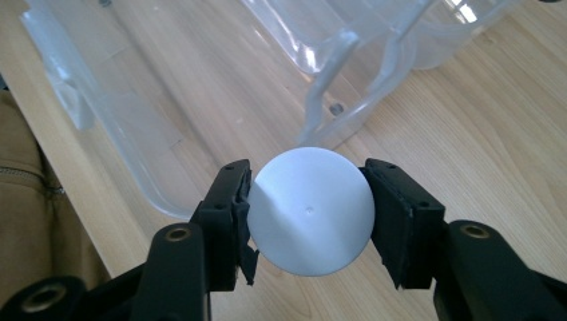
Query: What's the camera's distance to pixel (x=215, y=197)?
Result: Approx. 7.6 cm
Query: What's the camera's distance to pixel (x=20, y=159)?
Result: Approx. 25.7 cm
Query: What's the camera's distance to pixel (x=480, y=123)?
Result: Approx. 26.8 cm
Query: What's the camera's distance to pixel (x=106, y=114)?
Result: Approx. 17.8 cm
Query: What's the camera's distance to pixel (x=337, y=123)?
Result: Approx. 27.0 cm
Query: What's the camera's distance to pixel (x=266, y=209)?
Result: Approx. 8.1 cm
